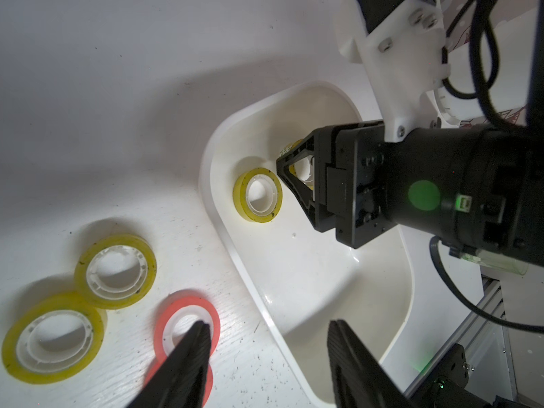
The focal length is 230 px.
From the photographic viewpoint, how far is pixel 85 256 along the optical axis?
152 millimetres

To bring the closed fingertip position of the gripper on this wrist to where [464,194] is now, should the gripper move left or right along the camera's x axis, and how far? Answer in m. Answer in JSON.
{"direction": "right", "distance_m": 0.082}

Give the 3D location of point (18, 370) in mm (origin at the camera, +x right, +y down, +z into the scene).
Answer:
(-151, 93, 137)

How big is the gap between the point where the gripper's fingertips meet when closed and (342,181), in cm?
7.9

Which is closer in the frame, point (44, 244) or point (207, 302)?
point (44, 244)

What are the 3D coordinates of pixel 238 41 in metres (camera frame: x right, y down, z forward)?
(-0.033, -0.152, 0.226)

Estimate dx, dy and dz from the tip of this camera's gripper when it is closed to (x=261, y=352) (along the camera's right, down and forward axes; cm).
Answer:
(-1.0, 9.0, 13.5)

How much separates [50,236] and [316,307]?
0.807 feet

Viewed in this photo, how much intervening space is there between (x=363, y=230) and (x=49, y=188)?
20.7 centimetres

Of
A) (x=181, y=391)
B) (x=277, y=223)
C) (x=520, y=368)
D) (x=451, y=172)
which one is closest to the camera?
(x=181, y=391)

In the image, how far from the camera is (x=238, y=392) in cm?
21.8

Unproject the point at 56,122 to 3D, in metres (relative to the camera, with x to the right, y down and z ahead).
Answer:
(-0.150, -0.053, 0.158)

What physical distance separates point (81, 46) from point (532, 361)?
3.026 ft

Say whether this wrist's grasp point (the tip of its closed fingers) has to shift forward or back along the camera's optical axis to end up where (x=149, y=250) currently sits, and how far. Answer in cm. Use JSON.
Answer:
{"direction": "forward", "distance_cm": 7.4}

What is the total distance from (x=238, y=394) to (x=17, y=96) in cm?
28.0

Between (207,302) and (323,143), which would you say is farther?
(207,302)

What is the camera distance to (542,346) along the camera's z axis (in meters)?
0.500

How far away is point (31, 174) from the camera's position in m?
0.151

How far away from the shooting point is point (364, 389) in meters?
0.064

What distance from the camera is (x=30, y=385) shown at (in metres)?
0.151

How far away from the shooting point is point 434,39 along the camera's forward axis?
0.125m

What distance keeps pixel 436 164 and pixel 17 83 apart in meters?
0.255

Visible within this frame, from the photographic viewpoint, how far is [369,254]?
0.919ft

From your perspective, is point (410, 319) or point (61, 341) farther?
point (410, 319)

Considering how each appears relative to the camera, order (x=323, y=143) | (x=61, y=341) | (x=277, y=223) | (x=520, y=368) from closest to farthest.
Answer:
(x=323, y=143) → (x=61, y=341) → (x=277, y=223) → (x=520, y=368)

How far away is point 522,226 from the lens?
83 mm

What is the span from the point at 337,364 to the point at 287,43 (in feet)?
0.923
